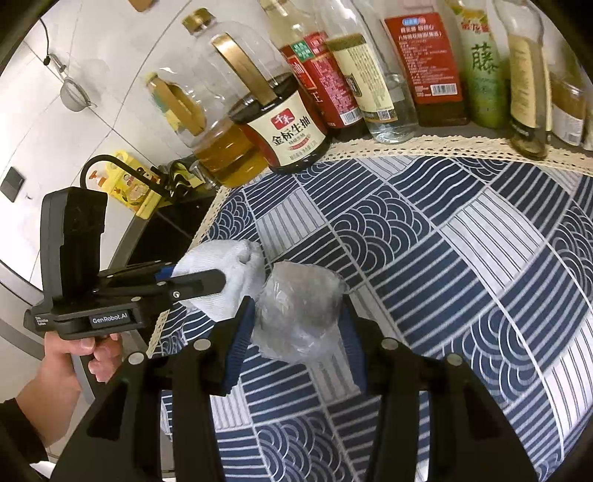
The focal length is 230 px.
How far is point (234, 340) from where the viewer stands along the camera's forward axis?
8.2cm

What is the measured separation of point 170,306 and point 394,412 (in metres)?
0.148

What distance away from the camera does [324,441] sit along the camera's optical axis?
12.1cm

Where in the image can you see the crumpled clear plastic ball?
[298,310]

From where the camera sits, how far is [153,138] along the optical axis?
52.0cm

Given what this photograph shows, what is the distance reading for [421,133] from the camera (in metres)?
0.212

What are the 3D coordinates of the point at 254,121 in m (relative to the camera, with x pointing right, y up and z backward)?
(-0.046, 0.144, -0.233)

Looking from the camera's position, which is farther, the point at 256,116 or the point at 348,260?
the point at 256,116

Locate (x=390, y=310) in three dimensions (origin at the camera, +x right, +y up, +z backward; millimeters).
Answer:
(71, -47, -152)

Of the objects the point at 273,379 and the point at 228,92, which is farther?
the point at 228,92

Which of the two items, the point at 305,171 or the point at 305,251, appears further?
the point at 305,171

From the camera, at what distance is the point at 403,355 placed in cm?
6.7

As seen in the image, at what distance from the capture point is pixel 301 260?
21.9 centimetres

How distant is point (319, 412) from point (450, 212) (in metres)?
0.191

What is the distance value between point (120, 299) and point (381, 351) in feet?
0.488

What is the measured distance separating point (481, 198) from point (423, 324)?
0.121m

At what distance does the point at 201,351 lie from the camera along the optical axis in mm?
71

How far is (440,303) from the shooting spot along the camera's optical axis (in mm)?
133
